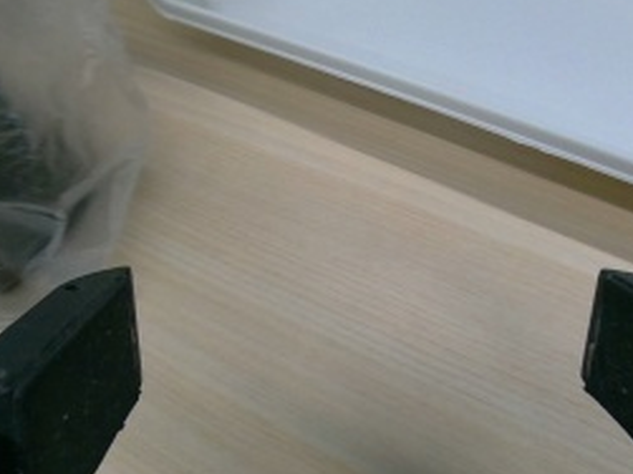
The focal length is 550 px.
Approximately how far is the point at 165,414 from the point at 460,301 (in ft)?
0.303

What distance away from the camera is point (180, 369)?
6.39 inches

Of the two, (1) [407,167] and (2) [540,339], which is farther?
(1) [407,167]

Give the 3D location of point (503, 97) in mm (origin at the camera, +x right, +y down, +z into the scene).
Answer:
(67, -50, 199)

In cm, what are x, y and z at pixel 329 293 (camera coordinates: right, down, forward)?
(0.4, 1.8, 16.9)

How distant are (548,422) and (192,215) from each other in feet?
0.418

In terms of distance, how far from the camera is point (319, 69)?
0.657 ft

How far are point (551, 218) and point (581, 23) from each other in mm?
90

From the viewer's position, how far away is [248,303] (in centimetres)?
17.1

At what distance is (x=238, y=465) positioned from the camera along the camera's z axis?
0.146 metres

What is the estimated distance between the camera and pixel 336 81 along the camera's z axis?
0.213 metres

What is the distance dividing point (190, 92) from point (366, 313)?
118mm

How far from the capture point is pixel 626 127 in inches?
7.33

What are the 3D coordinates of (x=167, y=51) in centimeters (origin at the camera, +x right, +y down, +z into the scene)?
(-6.3, -7.8, 23.4)

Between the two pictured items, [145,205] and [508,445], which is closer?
[508,445]

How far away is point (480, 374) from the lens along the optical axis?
151mm

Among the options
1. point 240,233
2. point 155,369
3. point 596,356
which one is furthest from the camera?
point 240,233

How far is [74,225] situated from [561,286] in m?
0.155

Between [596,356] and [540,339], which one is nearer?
[596,356]

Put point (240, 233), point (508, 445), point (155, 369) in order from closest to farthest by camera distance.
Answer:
1. point (508, 445)
2. point (155, 369)
3. point (240, 233)

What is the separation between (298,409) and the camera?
0.499ft

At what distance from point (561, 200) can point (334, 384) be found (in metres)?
0.093

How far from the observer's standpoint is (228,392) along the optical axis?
0.157 metres
